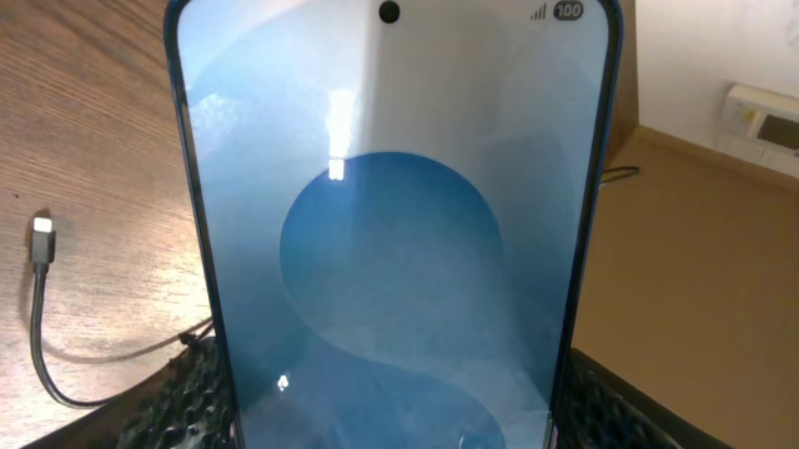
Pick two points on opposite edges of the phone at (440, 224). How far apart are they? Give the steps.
Physical size ≈ 7.3 cm
Edge pixels: (197, 224), (589, 224)
Apparent size = 589 - 197 = 392 px
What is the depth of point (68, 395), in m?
0.29
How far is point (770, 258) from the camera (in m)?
0.68
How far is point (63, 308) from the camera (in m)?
0.26
